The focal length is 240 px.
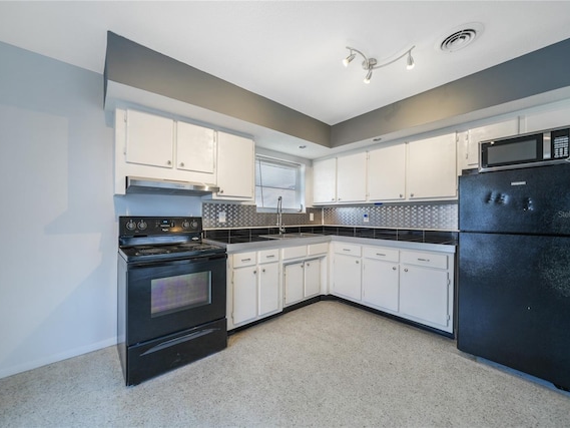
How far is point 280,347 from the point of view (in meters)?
2.22

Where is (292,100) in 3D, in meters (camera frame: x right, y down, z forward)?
(0.07, -1.26, 2.71)

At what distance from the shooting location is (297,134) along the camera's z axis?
2947 millimetres

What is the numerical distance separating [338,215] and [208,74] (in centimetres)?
273

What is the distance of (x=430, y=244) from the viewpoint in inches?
98.2

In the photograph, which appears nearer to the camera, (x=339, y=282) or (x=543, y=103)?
(x=543, y=103)

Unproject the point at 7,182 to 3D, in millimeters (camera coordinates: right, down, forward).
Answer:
(-2092, -232, 1714)

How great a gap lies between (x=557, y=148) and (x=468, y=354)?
1.75m

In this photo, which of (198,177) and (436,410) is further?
(198,177)

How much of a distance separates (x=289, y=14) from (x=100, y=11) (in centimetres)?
119

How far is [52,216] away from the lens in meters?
1.88

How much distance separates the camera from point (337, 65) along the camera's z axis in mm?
2079

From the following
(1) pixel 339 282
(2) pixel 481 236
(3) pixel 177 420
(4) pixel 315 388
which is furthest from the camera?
(1) pixel 339 282

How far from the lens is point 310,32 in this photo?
1707 mm

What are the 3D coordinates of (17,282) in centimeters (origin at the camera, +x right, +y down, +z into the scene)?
(-205, 52, 175)

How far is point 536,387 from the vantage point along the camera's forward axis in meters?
1.80

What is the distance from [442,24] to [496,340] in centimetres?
235

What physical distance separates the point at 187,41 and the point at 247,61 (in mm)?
478

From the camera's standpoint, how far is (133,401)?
4.99ft

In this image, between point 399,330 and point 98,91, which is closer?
point 98,91

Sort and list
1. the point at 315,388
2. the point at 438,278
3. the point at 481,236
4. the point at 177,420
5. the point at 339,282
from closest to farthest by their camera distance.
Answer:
the point at 177,420, the point at 315,388, the point at 481,236, the point at 438,278, the point at 339,282

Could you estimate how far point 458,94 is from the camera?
233cm

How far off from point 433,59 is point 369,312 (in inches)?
105
